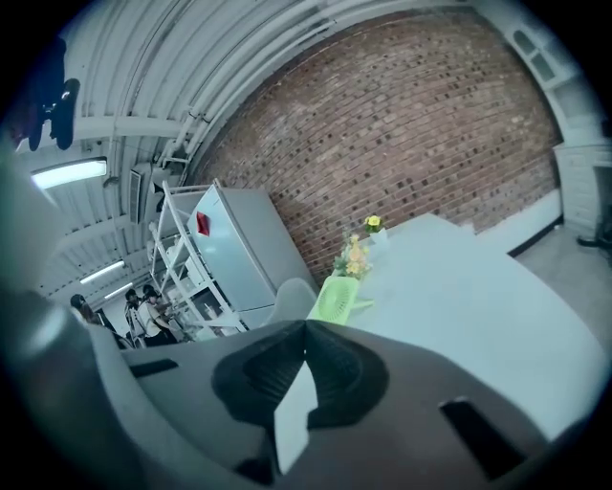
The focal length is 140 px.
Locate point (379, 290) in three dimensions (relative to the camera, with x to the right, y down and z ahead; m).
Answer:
(0.222, 0.127, 0.405)

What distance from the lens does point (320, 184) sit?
112.2 cm

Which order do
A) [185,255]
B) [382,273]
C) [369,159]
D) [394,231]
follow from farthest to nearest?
[185,255] > [369,159] > [394,231] > [382,273]

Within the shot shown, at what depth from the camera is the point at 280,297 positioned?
832mm

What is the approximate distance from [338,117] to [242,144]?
0.998 m

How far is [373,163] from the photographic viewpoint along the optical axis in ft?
3.021

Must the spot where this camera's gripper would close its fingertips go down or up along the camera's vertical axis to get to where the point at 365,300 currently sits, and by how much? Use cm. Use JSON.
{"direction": "down", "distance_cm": 8.9}

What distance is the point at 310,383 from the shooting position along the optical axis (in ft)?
0.739

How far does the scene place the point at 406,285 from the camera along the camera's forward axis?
350 mm

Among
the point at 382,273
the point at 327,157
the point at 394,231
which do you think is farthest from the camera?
the point at 327,157

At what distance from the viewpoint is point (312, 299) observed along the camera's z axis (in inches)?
26.81

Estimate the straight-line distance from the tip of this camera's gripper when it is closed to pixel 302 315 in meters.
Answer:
0.742

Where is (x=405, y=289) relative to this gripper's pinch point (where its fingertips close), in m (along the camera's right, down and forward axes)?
(0.277, 0.058, 0.234)

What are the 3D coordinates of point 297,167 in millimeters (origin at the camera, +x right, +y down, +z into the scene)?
(-76, -705, 1138)

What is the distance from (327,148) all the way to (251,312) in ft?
4.634

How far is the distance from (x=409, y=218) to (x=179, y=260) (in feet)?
7.775

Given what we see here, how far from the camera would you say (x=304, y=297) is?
72.9 cm

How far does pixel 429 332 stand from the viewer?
195mm

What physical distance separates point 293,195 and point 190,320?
2.438 metres

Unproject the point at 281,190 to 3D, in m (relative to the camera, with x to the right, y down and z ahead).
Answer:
(-0.233, -0.538, 1.269)

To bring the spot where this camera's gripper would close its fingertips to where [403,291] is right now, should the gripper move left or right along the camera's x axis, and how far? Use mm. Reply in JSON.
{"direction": "right", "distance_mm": 268}

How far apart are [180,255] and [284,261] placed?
115.3 cm

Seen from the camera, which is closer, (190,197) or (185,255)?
(190,197)

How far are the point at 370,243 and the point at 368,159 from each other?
2.110 ft

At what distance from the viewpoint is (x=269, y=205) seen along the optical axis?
3.986 ft

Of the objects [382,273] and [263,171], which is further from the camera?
[263,171]
